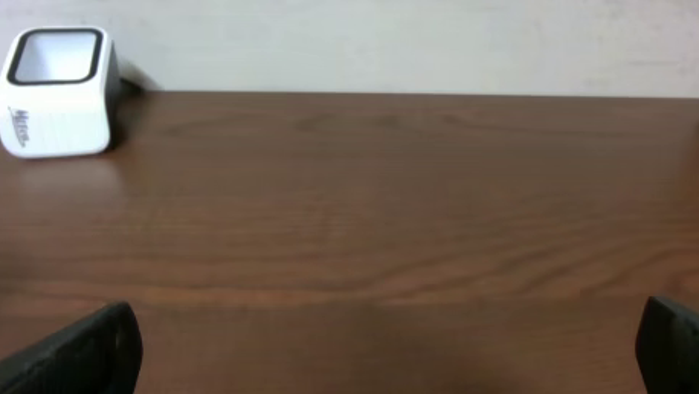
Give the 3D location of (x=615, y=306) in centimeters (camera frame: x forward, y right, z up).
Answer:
(32.0, 17.6, -7.2)

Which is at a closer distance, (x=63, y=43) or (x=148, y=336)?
(x=148, y=336)

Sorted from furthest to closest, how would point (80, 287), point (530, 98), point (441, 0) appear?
point (530, 98)
point (441, 0)
point (80, 287)

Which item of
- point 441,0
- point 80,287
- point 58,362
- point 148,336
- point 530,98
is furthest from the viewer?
point 530,98

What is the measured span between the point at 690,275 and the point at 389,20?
1.282 feet

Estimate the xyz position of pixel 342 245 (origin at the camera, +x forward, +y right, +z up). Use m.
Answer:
(0.369, -0.004, -0.035)

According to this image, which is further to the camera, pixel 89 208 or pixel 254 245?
pixel 89 208

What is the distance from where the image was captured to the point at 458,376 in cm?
27.6

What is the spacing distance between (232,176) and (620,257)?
324 mm

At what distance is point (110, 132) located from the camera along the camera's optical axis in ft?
1.559

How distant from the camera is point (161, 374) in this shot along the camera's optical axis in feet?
0.913

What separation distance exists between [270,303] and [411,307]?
0.292 ft

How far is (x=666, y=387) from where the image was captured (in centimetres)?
8.7

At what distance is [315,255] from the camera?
0.359 meters

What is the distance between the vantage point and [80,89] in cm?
44.0

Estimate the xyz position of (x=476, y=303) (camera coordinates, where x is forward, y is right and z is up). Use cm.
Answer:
(32.2, 8.3, -6.9)

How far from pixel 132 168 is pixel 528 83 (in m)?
0.464

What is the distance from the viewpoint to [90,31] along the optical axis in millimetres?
491

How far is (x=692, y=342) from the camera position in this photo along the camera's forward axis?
0.079m

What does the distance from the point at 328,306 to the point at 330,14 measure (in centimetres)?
36.1

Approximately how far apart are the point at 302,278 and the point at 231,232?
7.5 cm

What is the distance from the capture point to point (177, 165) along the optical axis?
1.508 ft

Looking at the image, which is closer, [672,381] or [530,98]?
[672,381]
